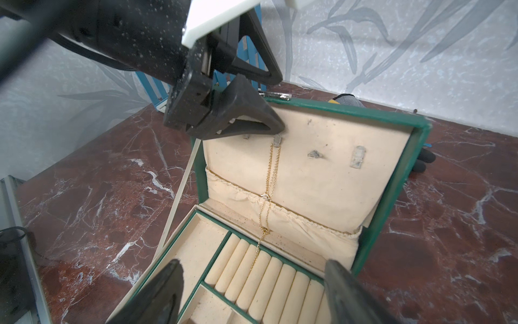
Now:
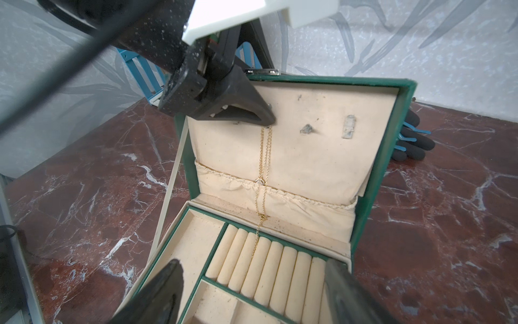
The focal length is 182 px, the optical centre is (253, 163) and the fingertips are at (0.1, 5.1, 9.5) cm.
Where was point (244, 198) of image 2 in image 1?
[249, 210]
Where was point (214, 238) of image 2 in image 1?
[216, 244]
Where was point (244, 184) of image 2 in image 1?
[250, 197]
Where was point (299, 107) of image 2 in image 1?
[308, 131]
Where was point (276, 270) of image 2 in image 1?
[273, 287]
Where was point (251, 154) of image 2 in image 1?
[259, 169]
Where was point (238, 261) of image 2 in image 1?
[236, 271]
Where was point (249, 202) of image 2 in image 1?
[253, 215]
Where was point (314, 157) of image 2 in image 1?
[321, 181]
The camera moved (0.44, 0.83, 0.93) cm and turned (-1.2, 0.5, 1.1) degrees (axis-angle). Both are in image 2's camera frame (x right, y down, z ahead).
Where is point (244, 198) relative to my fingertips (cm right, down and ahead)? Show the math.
Match in image 1: (249, 210)
Lens distortion: small
With the camera's turn undone = (249, 210) rotated by (1.2, -0.5, -1.1) degrees = (248, 206)
Disparity in y = 206 - 198 = 8 px, too small to triangulate
Depth by eye ≈ 25.2 cm
Right of the camera ≈ -1.1 cm
Down from the camera ≈ 4.6 cm
Offset = (right, down, depth) - fingertips = (-1.1, 4.6, 25.2) - (0.1, 5.1, 9.5) = (-1.2, -0.5, 15.7) cm
Between the fingers? no
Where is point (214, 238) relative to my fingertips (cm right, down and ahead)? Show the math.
Match in image 1: (216, 244)
Lens distortion: small
With the camera's turn undone = (216, 244) rotated by (1.2, -0.5, -1.1) degrees = (216, 240)
Disparity in x = 216 - 214 = 2 px, too small to triangulate
Depth by eye ≈ 25.1 cm
Right of the camera ≈ -5.4 cm
Down from the camera ≈ 9.6 cm
Offset = (right, down, depth) - fingertips = (-5.4, 9.6, 25.1) - (0.1, 5.1, 9.5) = (-5.5, 4.5, 15.6) cm
Between the fingers? no
